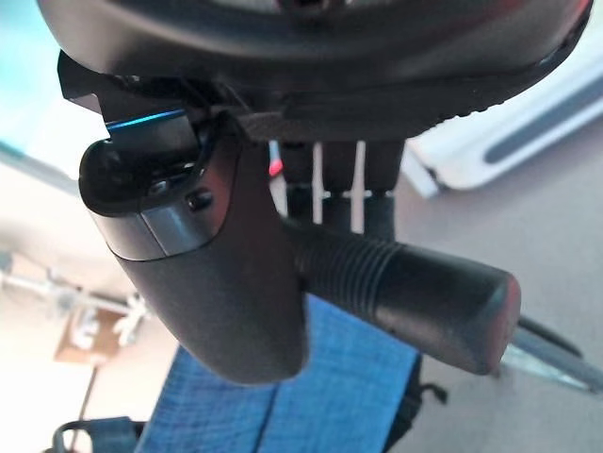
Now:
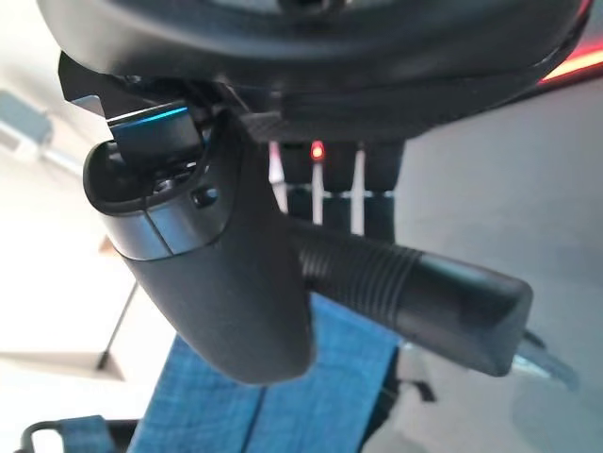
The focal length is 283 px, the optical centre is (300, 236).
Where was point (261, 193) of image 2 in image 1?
on the gripper
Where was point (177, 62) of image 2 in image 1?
on the gripper
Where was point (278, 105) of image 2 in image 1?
on the gripper
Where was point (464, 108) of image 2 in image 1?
on the gripper
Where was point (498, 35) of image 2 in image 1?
on the gripper
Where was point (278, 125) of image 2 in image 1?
on the gripper
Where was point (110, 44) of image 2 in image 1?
on the gripper
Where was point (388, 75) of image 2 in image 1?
on the gripper
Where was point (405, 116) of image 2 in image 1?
on the gripper
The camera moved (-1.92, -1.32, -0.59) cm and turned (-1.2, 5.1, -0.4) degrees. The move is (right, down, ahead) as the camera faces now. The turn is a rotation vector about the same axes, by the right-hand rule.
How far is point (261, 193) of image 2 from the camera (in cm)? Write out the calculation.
In image 1: it moves with the camera, so can't triangulate
Estimated depth ≈ 7.2 cm
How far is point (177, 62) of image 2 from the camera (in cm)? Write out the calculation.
In image 1: it moves with the camera, so can't triangulate
Estimated depth ≈ 4.7 cm
